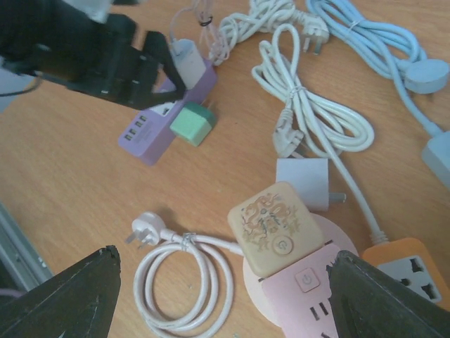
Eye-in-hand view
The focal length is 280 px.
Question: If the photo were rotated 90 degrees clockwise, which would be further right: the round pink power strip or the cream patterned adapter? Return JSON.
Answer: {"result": "the cream patterned adapter"}

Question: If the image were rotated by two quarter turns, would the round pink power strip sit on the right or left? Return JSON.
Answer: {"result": "left"}

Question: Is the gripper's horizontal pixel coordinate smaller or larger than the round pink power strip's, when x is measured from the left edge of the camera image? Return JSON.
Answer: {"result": "smaller"}

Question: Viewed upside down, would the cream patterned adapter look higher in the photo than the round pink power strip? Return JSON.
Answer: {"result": "no"}

